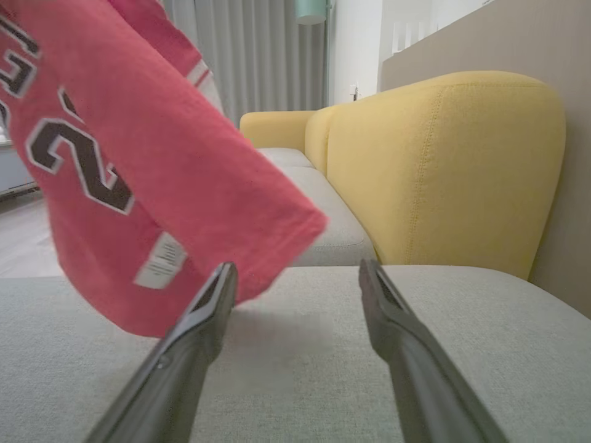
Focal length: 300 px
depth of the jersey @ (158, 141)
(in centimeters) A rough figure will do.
21
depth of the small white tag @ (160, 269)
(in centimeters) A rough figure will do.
25
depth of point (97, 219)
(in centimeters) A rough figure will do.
23
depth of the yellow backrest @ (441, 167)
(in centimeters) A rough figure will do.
57
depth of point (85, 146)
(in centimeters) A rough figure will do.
22
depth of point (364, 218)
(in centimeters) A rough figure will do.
85
